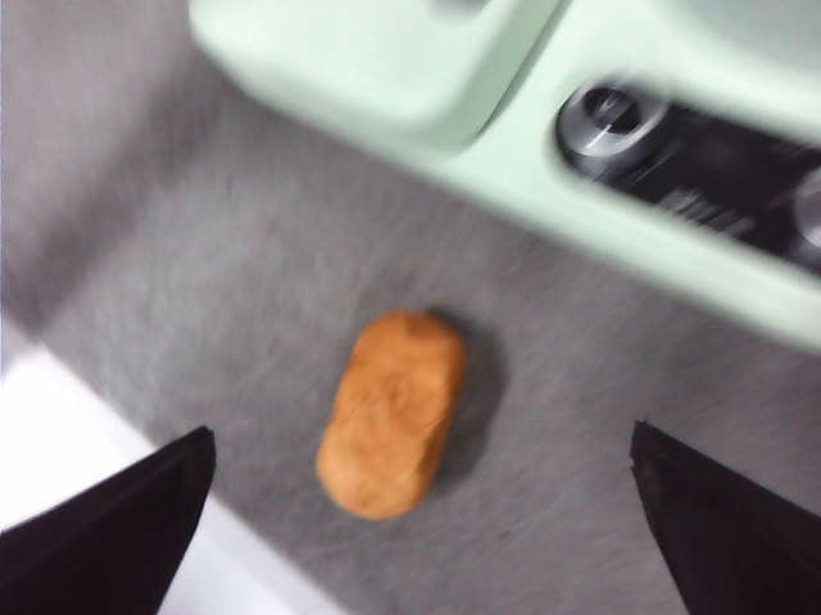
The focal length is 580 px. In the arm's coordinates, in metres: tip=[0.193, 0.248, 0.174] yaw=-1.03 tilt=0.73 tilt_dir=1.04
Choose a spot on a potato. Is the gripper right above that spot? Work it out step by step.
Potato: at (386, 432)
Spot straight below the gripper: (552, 452)
Error right in the picture ≈ -0.059 m
Error up in the picture ≈ 0.006 m
Picture right, in the arm's axes = (cos(yaw), sin(yaw)) = (cos(-1.03), sin(-1.03)) = (0.515, -0.857)
Picture up, in the arm's axes = (-sin(yaw), cos(yaw)) = (0.857, 0.515)
Move = error right × picture right + error up × picture up = -0.059 × (0.515, -0.857) + 0.006 × (0.857, 0.515) = (-0.025, 0.054) m
Target = tip + move = (0.193, 0.248) + (-0.025, 0.054) = (0.168, 0.302) m
Distance to move = √((-0.025)² + 0.054²) = 0.060 m
Lined up (within 0.02 m)? 0.060 ≥ 0.02, so no
